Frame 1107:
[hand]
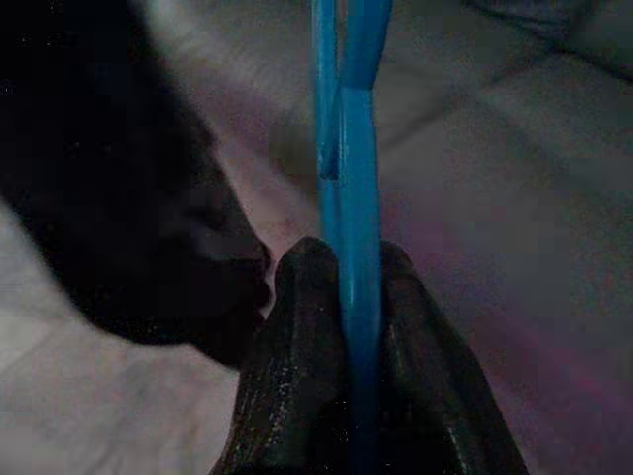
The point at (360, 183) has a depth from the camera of 7 centimeters.
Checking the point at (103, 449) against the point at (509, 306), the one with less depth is the point at (509, 306).
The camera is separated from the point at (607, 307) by 36 centimeters.
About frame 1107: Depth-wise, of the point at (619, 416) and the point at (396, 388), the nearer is the point at (396, 388).
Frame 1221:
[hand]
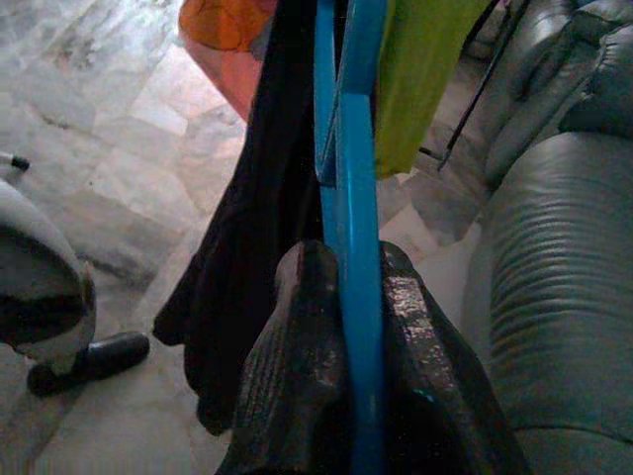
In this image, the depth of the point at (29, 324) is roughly 40 centimeters.
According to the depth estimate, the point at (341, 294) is 7 centimeters from the camera.
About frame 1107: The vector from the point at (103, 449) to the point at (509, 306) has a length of 64 centimeters.
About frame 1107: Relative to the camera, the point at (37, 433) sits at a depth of 63 centimeters.
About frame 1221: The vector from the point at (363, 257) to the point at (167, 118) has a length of 112 centimeters.
